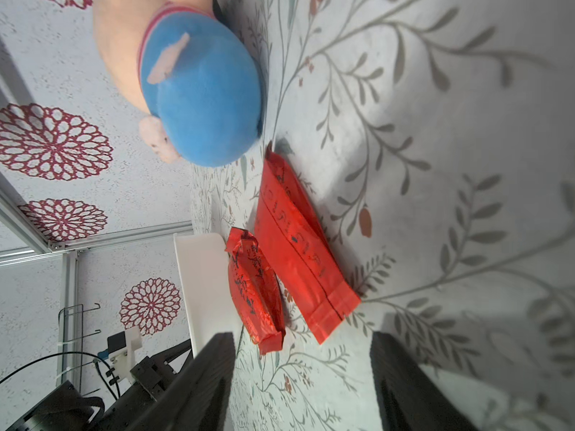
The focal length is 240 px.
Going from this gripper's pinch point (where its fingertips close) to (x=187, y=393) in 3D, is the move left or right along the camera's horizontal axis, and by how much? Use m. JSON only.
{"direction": "left", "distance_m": 0.034}

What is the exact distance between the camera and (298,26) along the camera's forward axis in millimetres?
115

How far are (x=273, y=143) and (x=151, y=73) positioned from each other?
73mm

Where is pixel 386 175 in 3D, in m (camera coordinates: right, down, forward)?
(0.035, -0.013, 0.082)

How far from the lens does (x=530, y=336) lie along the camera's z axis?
52 millimetres

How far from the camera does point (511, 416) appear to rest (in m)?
0.058

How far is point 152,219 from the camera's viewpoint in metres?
0.897

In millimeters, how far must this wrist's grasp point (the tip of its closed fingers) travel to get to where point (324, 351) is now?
56

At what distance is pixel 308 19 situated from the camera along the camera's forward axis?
0.355 feet

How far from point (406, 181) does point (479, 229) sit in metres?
0.024

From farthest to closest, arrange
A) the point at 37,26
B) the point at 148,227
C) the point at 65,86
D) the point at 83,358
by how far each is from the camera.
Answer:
the point at 148,227, the point at 83,358, the point at 65,86, the point at 37,26

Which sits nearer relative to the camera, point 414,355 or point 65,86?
point 414,355

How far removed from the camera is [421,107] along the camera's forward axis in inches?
2.63

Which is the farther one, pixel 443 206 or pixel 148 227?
pixel 148 227

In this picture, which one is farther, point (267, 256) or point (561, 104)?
point (267, 256)

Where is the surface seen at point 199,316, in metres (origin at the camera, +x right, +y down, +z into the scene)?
(-0.099, 0.107, 0.283)

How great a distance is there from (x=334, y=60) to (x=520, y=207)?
81 millimetres

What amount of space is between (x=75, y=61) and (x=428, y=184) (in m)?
0.638

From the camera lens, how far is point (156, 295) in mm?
848

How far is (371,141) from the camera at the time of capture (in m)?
0.085

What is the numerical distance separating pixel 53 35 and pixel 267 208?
546 millimetres

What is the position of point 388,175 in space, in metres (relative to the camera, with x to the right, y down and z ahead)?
(0.035, -0.013, 0.081)

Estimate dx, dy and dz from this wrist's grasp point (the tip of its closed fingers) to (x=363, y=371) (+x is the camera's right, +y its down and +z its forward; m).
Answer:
(0.029, 0.018, 0.015)

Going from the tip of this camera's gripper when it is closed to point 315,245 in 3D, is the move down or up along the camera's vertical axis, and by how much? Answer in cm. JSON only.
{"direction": "up", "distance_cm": 3.5}

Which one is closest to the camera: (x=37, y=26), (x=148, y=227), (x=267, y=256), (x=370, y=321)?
(x=370, y=321)

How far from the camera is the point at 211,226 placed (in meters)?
0.481

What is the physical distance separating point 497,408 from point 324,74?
0.120 metres
